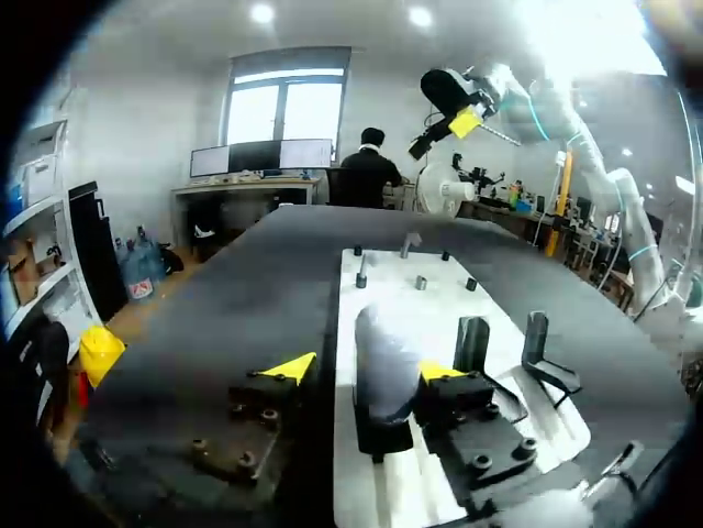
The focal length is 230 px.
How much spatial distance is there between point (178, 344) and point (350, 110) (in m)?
2.975

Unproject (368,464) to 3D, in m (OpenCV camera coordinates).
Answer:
(0.003, 0.086, 0.074)

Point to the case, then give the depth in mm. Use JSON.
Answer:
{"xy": [385, 364], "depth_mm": 76}

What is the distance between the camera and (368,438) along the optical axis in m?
0.068

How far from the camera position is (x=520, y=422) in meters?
0.086

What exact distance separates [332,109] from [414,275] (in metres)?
2.931

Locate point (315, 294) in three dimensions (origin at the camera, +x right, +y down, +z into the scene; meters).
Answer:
(-0.044, 0.024, 0.217)

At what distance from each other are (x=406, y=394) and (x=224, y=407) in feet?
0.331

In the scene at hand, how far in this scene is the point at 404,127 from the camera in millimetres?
2382

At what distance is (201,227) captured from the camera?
1.893 metres

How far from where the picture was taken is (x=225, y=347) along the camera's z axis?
5.46 inches

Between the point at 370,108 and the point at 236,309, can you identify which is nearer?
the point at 236,309

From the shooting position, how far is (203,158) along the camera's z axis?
203.8 cm

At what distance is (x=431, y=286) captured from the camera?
23.1 cm

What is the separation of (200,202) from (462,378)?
3.100 m

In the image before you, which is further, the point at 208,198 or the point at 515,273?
the point at 208,198

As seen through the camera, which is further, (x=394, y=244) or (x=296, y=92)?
(x=296, y=92)

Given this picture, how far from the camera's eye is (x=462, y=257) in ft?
1.113
